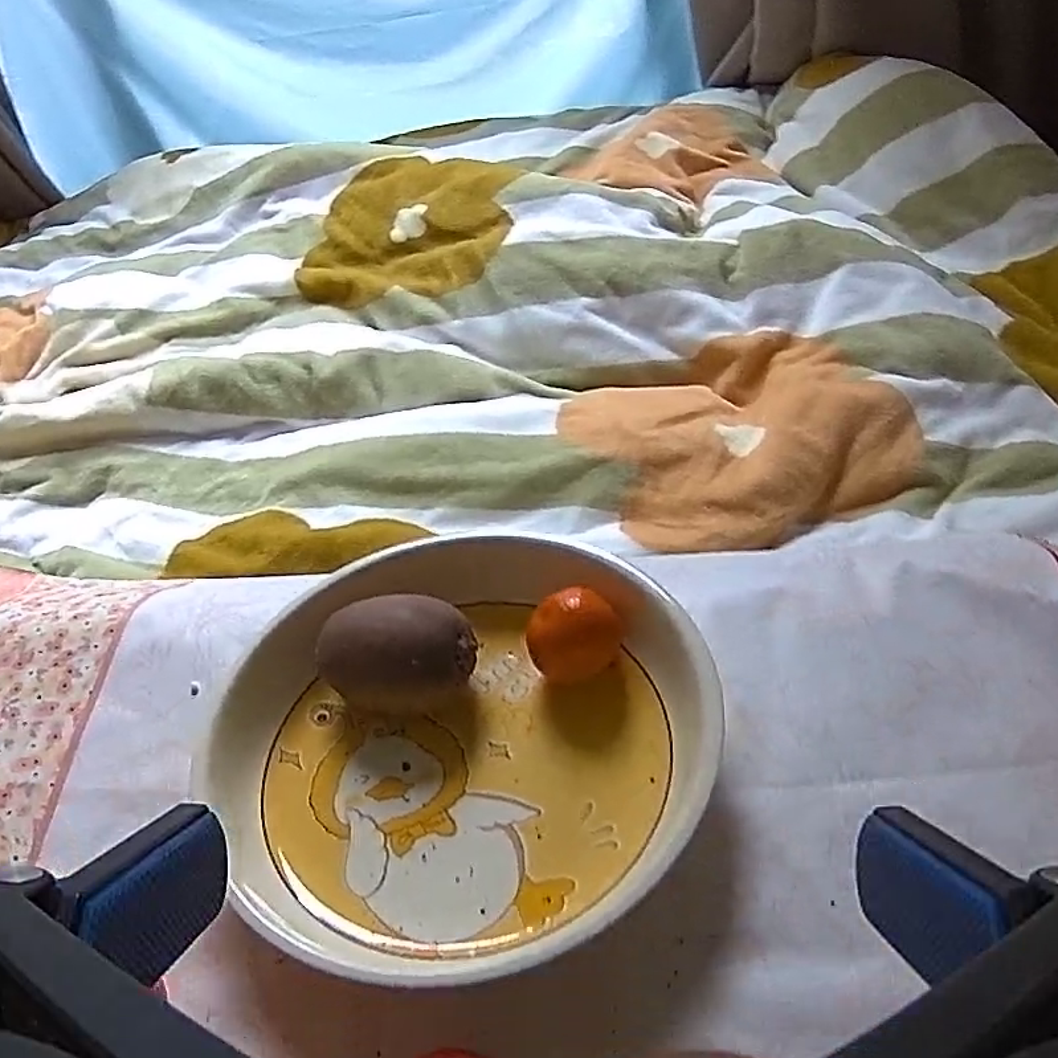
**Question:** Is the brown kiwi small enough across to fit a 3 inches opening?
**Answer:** yes

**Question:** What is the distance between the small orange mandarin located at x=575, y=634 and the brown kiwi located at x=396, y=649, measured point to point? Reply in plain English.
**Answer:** Approximately 3 inches.

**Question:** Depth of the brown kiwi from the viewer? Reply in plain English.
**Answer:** The depth is 15 inches.

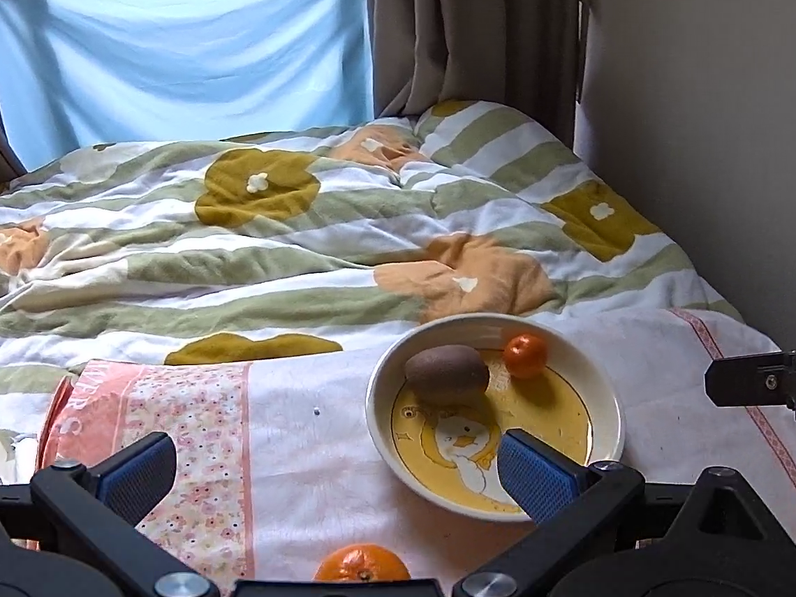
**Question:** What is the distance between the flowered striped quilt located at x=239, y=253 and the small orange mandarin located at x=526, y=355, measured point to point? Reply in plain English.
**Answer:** Approximately 24 inches.

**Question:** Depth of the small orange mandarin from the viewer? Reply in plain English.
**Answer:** The depth is 16 inches.

